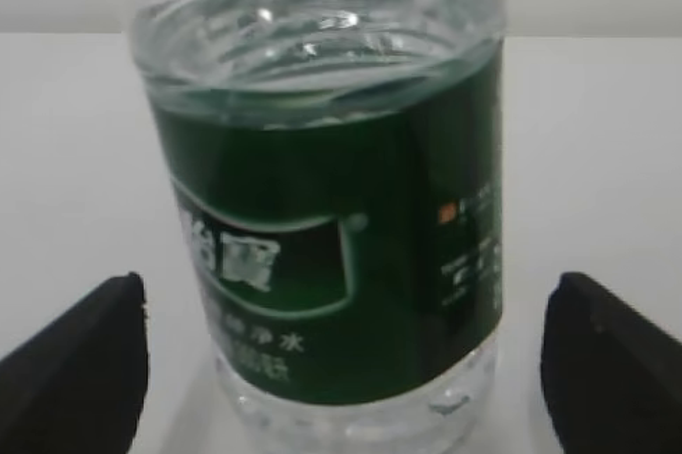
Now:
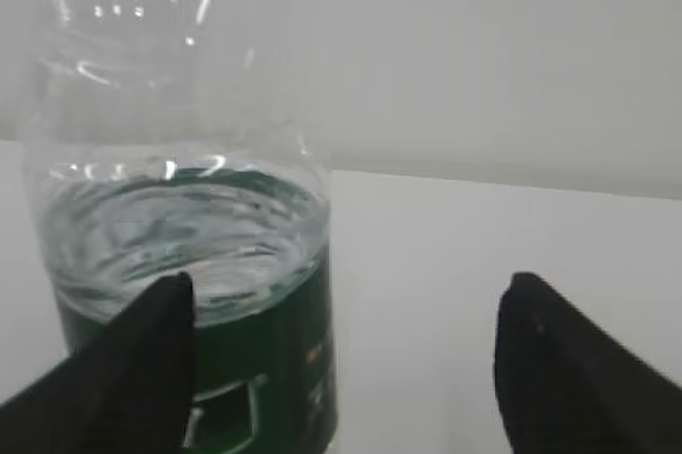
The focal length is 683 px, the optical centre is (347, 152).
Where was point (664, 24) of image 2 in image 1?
out of view
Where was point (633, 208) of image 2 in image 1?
out of view
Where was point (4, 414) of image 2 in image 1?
on the gripper
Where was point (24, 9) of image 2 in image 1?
out of view
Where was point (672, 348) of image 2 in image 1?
out of view
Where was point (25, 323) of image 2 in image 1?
[156, 190]
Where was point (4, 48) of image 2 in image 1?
out of view
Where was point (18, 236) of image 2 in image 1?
[137, 116]
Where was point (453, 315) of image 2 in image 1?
[617, 166]
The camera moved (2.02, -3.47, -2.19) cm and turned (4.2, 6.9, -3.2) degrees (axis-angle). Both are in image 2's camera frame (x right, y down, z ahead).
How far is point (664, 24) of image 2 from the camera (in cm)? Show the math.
Match in image 1: out of view, so can't triangulate
Estimated depth ≈ 31.9 cm
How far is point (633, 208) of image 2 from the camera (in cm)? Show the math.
Match in image 1: out of view, so can't triangulate
Estimated depth ≈ 32.5 cm
